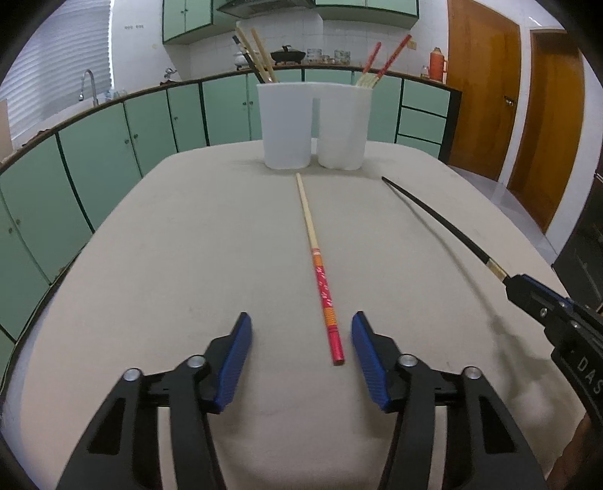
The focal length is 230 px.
Question: If I'm looking through this camera, how far away is the red-handled chopstick seen at (320,279), in cm?
Answer: 15.5cm

Question: Depth reading at the white holder seen at (343,126), in cm?
Answer: 26.1cm

Question: does the point at (394,398) sit closer to the lens than the table seen at (113,264) does
(yes/no)
Answer: Yes

Question: What is the depth value of the point at (303,67), in cm?
Answer: 128.2cm

Question: Range to the point at (328,282), in cm?
Answer: 15.8cm

Question: What distance is the point at (382,324) from the camera at, in cm?
Answer: 13.2cm

Question: What distance is the point at (298,450) from the camera at, in cm?
Answer: 8.0cm

